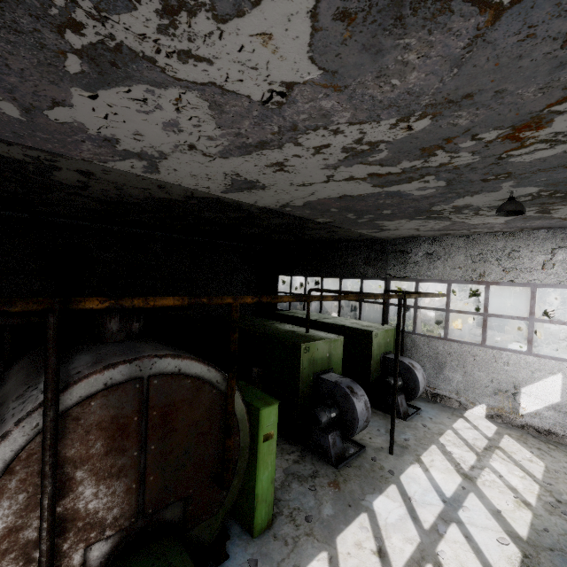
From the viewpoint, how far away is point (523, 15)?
6.88 ft

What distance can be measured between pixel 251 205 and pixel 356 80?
18.6 ft

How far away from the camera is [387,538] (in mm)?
5422

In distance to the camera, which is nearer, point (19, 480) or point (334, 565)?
point (19, 480)

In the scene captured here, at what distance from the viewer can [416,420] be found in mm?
10141

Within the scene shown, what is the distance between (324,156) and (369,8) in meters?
2.58

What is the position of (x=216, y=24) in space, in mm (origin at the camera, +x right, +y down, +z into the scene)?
(-543, -2103, 2301)

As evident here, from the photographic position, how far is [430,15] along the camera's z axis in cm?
213

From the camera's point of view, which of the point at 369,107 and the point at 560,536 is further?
the point at 560,536

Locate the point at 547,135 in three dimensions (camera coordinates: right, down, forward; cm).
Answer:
(347, -194, 372)

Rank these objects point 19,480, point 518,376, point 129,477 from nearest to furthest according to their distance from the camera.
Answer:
point 19,480 < point 129,477 < point 518,376

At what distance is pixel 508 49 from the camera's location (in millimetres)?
2398

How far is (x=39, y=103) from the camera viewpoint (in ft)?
11.6

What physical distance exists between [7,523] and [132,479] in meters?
1.18

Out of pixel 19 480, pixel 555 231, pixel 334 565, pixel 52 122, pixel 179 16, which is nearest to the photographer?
pixel 179 16

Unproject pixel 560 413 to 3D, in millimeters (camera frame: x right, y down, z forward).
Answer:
(8934, 4188, 9148)

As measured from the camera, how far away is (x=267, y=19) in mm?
2230

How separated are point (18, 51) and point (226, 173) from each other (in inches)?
129

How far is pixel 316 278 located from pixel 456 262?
1931 cm

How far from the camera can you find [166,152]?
4.85 metres

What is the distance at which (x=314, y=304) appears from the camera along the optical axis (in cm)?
2380

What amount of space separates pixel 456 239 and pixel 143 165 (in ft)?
37.3

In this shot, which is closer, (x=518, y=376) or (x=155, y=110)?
(x=155, y=110)
